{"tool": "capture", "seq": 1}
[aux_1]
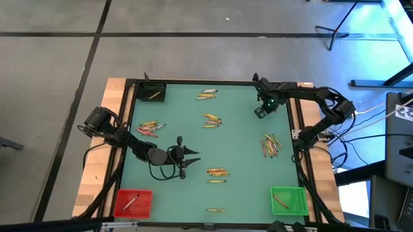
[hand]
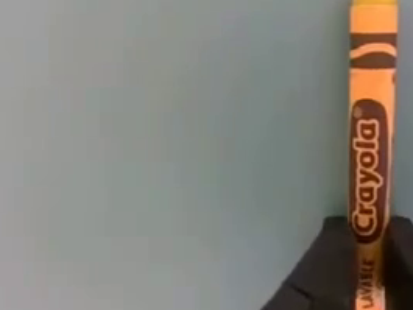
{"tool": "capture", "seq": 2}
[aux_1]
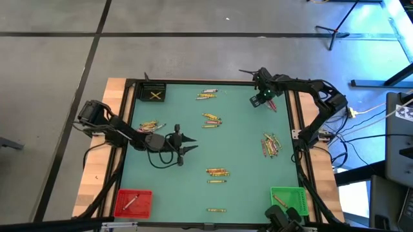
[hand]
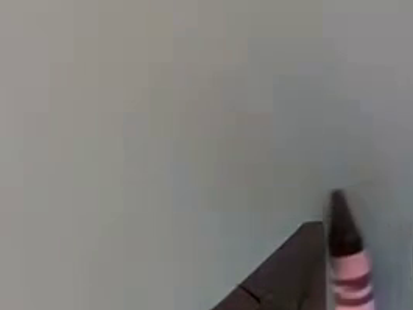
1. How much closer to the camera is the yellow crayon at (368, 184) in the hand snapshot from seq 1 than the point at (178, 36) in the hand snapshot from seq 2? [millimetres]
22 millimeters.
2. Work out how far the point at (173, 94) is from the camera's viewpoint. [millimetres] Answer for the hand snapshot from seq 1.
Around 104 millimeters.
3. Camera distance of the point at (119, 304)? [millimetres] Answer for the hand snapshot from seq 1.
Around 112 millimeters.
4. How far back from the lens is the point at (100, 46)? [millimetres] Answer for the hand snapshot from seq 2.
Around 116 millimeters.
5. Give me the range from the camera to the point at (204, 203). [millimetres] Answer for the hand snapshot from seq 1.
Around 107 millimeters.
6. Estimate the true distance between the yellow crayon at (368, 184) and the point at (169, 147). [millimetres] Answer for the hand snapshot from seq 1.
Around 41 millimeters.
